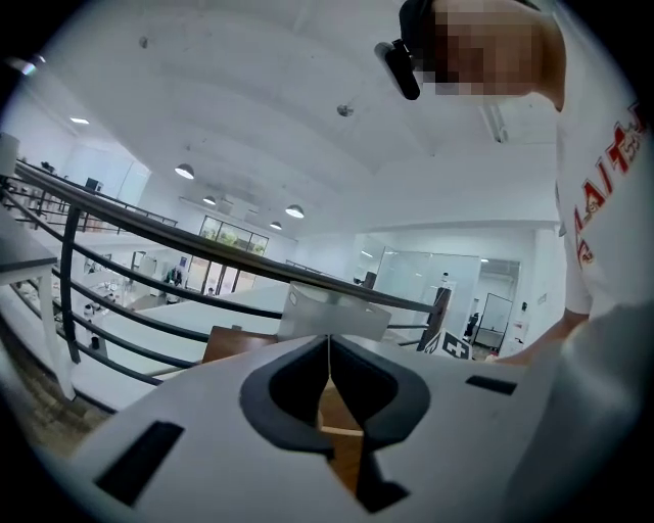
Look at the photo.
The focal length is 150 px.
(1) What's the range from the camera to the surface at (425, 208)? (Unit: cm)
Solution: 213.9 cm
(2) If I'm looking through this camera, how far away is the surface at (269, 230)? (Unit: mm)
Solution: 6954 mm
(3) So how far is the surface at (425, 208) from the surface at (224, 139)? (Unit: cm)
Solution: 510.4 cm
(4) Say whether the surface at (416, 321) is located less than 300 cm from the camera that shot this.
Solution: No
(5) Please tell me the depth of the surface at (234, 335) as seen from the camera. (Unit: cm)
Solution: 46.6 cm
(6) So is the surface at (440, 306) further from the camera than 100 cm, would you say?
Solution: Yes
